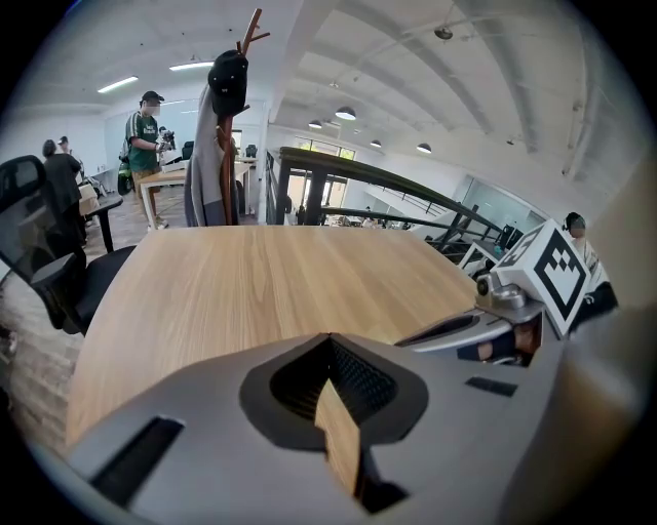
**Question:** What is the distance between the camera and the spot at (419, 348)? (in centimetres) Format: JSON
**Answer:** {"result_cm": 10.8}

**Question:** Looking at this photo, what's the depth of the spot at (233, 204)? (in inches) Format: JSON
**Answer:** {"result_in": 29.6}

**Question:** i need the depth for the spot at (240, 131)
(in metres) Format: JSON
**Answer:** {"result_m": 4.094}

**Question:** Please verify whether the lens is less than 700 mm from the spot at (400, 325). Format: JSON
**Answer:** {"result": true}

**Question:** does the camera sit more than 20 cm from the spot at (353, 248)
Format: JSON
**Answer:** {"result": true}

